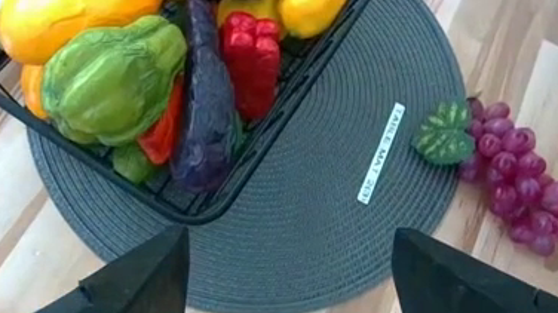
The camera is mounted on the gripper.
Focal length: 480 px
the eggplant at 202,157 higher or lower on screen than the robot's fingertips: higher
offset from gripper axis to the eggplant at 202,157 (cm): left 4, then down 4
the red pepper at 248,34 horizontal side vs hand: left
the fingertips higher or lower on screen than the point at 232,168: lower
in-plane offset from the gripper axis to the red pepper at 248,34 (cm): left 2, then up 3
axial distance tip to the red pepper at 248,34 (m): 0.25
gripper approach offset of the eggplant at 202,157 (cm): 18
